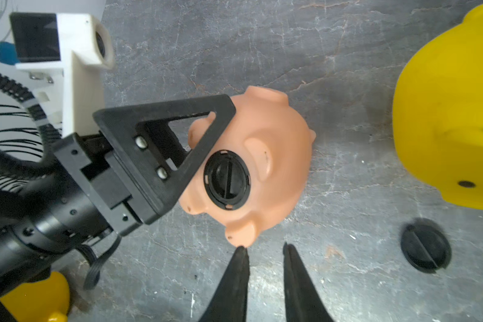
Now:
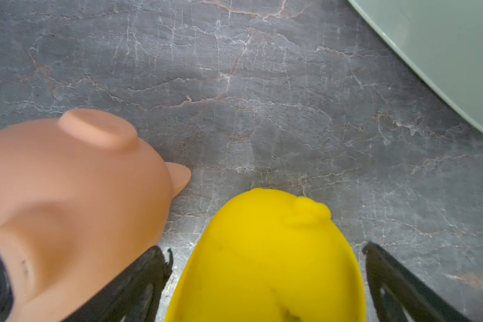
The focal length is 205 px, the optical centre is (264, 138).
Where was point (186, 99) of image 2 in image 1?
[301, 82]
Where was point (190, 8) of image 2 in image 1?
[293, 15]
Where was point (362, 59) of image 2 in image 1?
[463, 7]
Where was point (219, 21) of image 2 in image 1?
[317, 17]
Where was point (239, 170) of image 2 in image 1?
[356, 129]
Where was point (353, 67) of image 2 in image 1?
[454, 16]
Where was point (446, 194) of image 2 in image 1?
out of view
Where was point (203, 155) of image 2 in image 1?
[323, 122]
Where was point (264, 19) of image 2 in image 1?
[356, 3]
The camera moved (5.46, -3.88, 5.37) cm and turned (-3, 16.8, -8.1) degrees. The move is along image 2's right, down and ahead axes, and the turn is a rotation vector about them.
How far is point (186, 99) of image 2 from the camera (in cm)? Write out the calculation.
Match in image 1: (301, 82)
Lens distortion: small
Corrected for the turn = (301, 82) rotated by (3, -16.8, 8.1) degrees = (249, 73)
Shift in x = 249 - 186 = 63 px
Pixels from centre = 249 - 264 = -15 px
Depth = (focal length * move right - pixels from centre * move ahead) / shift = (205 * 5.46 - (-15) * 5.37) / 63 = (1119.3 - (-80.55)) / 63 = 1199.85 / 63 = 19.0 cm
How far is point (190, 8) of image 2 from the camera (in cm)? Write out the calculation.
Match in image 1: (293, 15)
Lens distortion: small, but non-square pixels can throw off triangulation
Estimated depth ~ 20.2 cm
